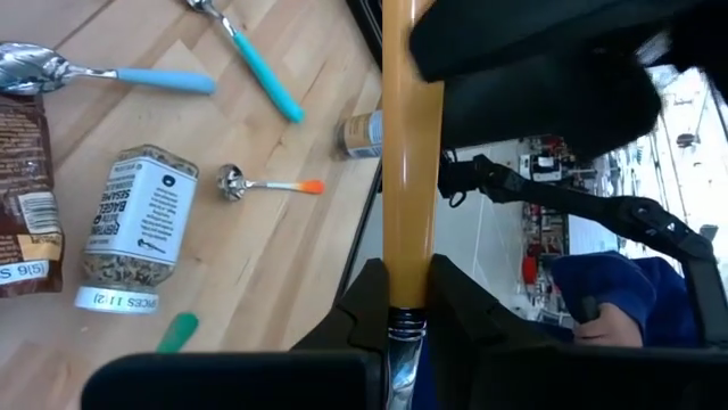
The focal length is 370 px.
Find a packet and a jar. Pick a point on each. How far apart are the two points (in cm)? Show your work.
Packet: at (24, 171), depth ≈ 20.7 cm
Jar: at (140, 222), depth ≈ 23.0 cm
Offset in the image plane ≈ 6.0 cm
Depth offset = 23.0 - 20.7 = 2.3 cm
Distance = √(offset in the image plane² + depth offset²) = √(6.0² + 2.3²) = 6.4 cm
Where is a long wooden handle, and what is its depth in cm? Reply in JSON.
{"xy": [411, 171], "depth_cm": 10.1}
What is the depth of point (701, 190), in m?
3.464
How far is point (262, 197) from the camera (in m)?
0.376
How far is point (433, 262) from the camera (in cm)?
10.3
